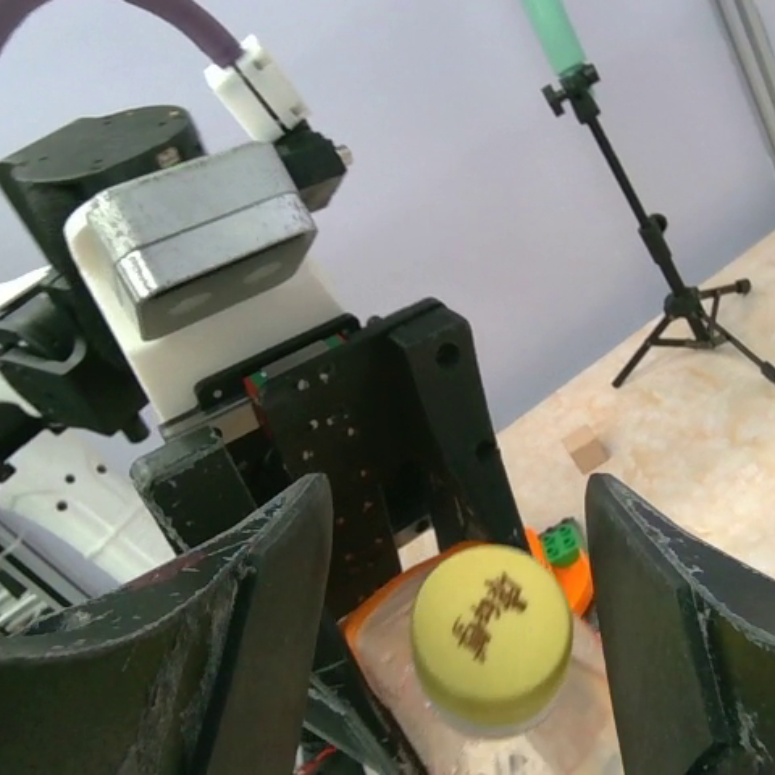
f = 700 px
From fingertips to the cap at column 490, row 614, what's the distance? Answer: about 0.032 m
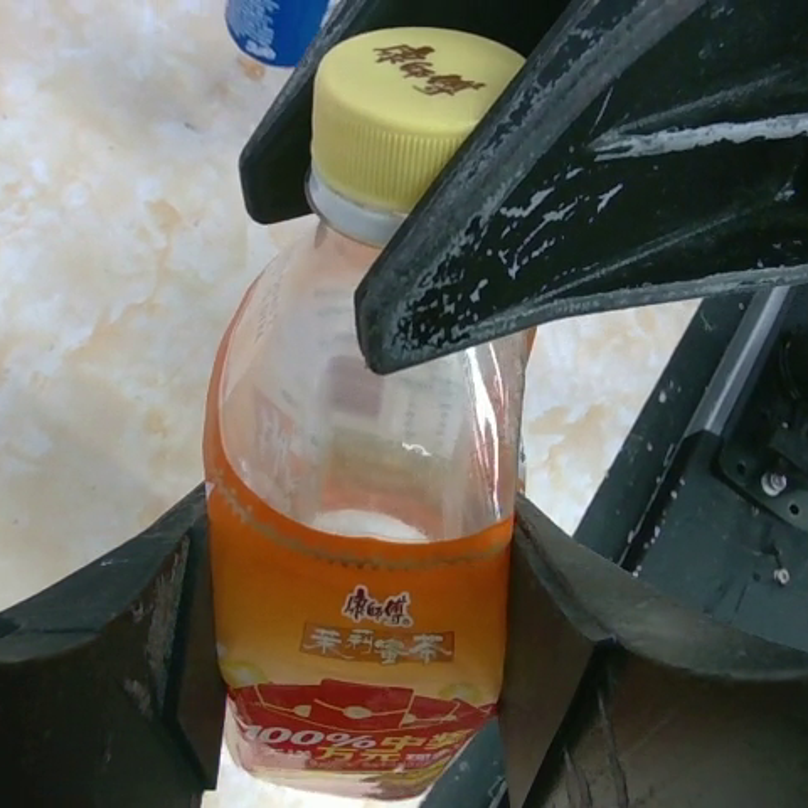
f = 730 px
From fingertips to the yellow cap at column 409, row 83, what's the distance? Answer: about 0.084 m
